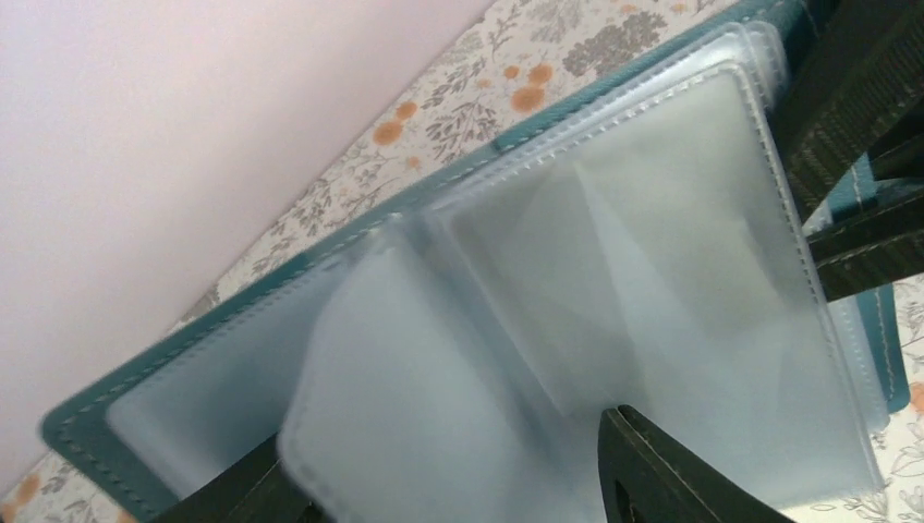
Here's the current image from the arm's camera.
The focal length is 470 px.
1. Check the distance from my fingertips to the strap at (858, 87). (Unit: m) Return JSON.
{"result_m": 0.085}
